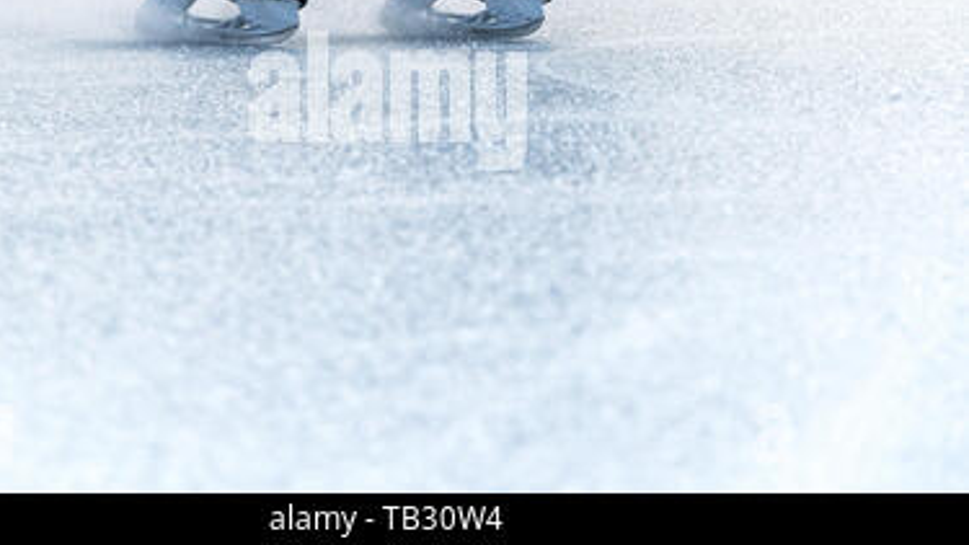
**What's the distance to the ice skate blade at (x=231, y=32) from the camera position?**
4.09 m.

